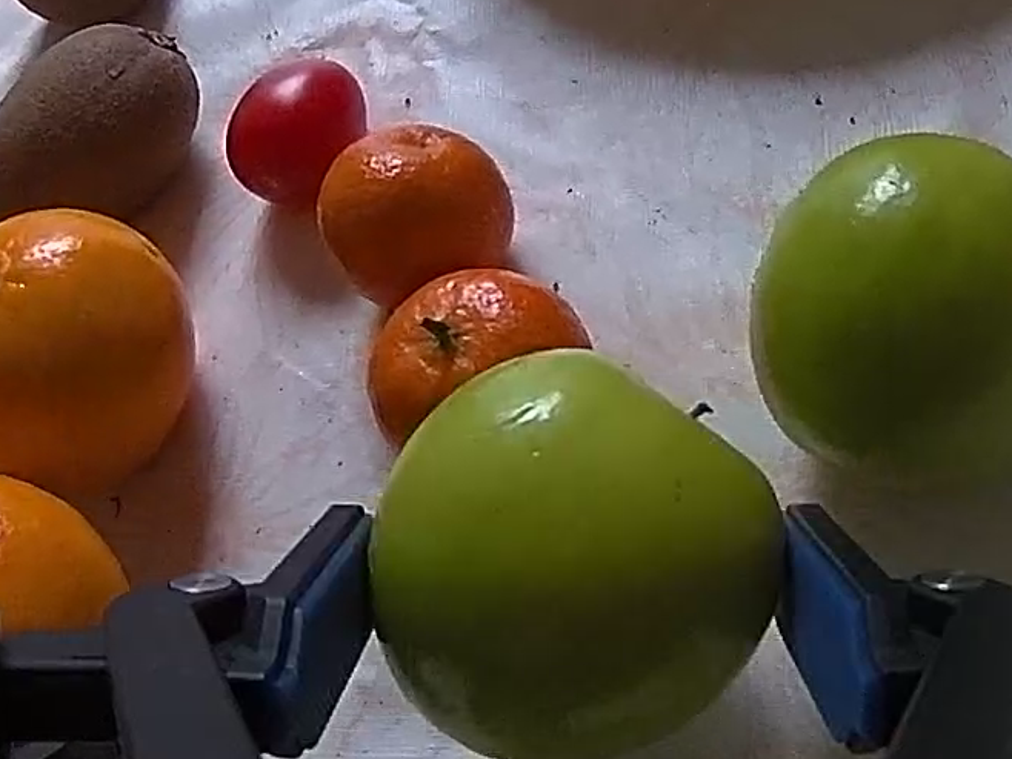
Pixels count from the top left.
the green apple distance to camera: 11.6 cm
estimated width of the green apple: 4.6 cm
